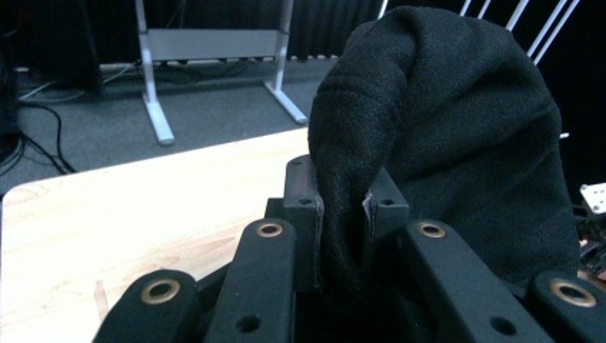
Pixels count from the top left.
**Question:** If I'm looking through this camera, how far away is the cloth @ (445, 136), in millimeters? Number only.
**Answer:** 125

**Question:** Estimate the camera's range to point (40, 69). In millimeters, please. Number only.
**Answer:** 1590

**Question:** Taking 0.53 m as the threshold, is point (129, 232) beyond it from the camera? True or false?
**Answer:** false

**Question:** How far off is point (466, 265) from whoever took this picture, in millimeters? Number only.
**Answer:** 62

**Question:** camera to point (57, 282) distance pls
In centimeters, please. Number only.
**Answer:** 32.8

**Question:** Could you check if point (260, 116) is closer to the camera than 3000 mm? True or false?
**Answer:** true

